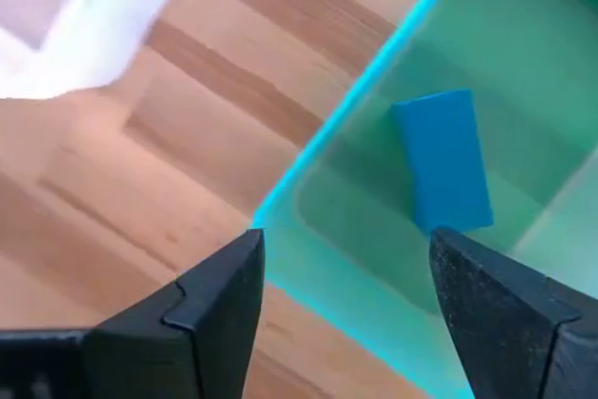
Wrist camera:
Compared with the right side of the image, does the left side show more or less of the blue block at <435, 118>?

less

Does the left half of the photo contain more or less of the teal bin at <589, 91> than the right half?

less

